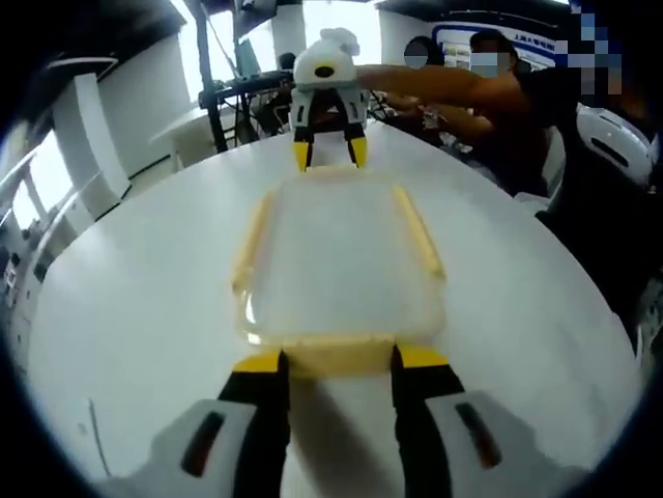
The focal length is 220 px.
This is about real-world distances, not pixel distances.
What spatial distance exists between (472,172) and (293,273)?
29.4cm

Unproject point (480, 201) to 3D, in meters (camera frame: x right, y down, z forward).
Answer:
(0.173, -0.056, 0.219)

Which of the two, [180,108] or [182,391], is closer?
[182,391]

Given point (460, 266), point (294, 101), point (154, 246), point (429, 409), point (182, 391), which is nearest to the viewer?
point (429, 409)

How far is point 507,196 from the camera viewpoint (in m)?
0.228

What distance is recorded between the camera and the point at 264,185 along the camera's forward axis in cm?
26.6

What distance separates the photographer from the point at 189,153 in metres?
1.833

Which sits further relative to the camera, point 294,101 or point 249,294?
point 294,101

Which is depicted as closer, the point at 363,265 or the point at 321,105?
the point at 363,265

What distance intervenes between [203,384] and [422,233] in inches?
8.14

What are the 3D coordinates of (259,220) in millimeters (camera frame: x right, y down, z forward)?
(-73, -26, 198)

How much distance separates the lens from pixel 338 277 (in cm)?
15.5

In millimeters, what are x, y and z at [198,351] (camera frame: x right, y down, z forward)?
(-100, 74, 123)

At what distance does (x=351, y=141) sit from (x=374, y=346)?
0.763 feet

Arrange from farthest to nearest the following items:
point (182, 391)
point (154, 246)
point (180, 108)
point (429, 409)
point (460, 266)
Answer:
point (180, 108), point (154, 246), point (460, 266), point (182, 391), point (429, 409)

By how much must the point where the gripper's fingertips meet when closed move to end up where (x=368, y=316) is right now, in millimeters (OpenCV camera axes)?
(22, -8, 6)

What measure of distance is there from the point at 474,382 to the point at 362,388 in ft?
0.238

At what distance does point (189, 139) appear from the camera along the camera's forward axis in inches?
67.31

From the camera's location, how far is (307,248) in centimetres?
18.0

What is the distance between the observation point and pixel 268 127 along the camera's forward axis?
1.565 meters

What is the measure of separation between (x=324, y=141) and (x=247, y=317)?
32.7 centimetres

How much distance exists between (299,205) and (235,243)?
0.075 m

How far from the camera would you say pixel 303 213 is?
21.3cm

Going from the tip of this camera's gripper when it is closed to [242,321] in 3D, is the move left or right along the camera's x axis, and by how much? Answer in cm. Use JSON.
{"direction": "left", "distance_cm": 6.3}

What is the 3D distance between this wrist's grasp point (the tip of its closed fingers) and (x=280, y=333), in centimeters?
3.2

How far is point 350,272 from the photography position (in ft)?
0.519

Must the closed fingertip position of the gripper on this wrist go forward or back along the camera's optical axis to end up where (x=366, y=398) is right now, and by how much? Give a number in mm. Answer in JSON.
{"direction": "back", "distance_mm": 22}
